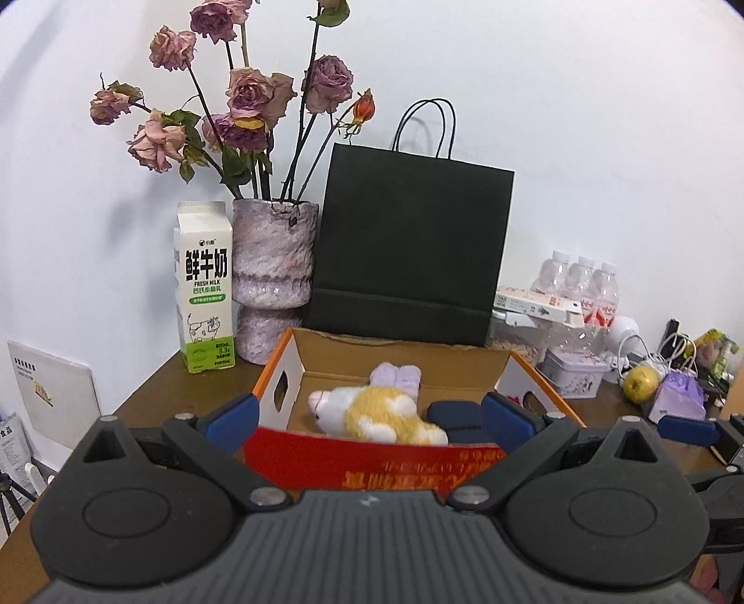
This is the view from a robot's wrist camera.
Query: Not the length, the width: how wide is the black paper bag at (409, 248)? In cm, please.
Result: approx. 24.7 centimeters
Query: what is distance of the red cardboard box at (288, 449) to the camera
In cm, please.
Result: approx. 25.2 centimeters
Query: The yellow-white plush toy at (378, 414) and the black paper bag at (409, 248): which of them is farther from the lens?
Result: the black paper bag
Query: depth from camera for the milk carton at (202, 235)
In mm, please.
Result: approx. 393 millimeters
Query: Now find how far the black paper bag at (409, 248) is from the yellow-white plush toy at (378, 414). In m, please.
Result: approx. 0.252 meters
